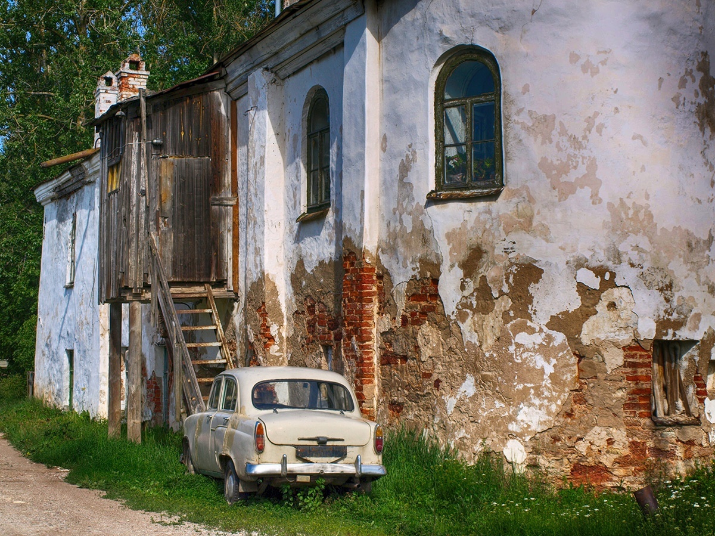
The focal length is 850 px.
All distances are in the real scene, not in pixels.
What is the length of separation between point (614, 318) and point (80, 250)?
15.1m

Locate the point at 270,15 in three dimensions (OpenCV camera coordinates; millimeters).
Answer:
(-3117, -9084, 30422)

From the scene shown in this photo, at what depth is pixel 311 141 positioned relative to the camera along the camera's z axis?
1320cm

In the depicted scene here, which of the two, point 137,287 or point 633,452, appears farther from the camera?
point 137,287

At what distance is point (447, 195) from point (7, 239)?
72.2 ft

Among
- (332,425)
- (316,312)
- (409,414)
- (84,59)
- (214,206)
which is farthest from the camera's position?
(84,59)

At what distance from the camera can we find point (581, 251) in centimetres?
957

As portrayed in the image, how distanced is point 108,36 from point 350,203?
21609 millimetres

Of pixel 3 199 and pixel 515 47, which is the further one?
pixel 3 199

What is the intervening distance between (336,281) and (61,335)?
1319 centimetres

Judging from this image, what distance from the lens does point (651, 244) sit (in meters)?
9.49

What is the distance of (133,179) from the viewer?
1438 centimetres

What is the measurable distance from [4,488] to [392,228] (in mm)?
5949

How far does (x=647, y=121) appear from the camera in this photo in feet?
31.6

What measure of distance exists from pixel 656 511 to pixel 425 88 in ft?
18.7

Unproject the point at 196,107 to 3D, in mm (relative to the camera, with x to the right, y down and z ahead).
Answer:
(-2847, -2842, 14945)

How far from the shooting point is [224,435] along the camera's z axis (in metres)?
9.09

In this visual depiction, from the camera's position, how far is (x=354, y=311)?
36.5 ft

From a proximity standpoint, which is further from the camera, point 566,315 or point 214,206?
point 214,206

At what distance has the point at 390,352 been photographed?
429 inches

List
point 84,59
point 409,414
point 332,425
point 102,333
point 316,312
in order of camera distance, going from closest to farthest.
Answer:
point 332,425, point 409,414, point 316,312, point 102,333, point 84,59

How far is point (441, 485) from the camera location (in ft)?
29.9

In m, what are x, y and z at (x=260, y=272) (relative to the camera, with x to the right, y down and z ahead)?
(-1.57, 0.08, 13.63)
